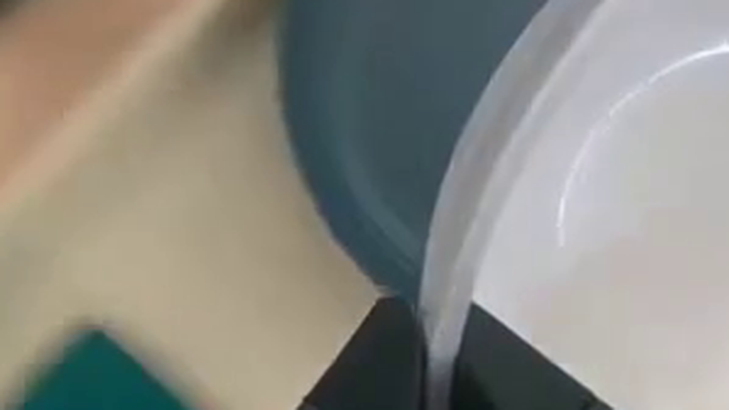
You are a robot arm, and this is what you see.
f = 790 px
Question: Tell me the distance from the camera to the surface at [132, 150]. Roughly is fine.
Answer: Looking through the camera, the surface at [132, 150] is about 27 cm away.

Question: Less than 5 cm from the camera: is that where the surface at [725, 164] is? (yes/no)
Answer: no

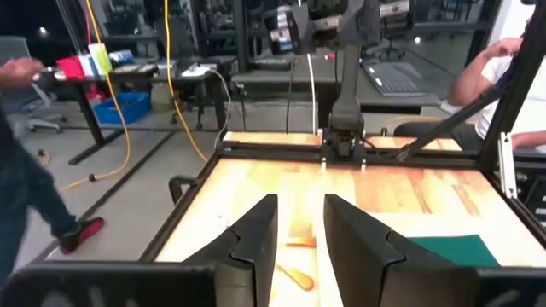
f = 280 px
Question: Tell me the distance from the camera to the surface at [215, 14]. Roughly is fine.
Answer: Looking through the camera, the surface at [215, 14] is about 317 cm away.

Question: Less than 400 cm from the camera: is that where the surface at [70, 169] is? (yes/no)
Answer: yes

